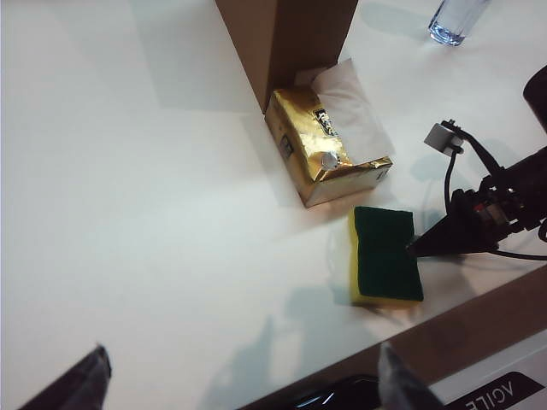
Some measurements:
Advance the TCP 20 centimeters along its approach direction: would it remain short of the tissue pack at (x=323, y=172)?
yes
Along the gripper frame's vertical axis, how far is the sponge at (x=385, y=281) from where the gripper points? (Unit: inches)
For the arm to point straight at the sponge at (x=385, y=281), its up/down shift in the end effector's frame is 7.2 inches down.
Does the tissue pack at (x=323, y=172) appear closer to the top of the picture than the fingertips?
Yes.
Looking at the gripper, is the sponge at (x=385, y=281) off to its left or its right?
Easy: right.
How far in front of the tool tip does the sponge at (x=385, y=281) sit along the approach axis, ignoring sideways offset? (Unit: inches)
Something like 9.9 inches.
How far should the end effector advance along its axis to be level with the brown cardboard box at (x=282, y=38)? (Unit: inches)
Looks like 14.8 inches.
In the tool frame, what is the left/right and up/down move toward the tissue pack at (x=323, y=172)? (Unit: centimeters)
Go 5.2 centimeters to the right and 9.2 centimeters down.
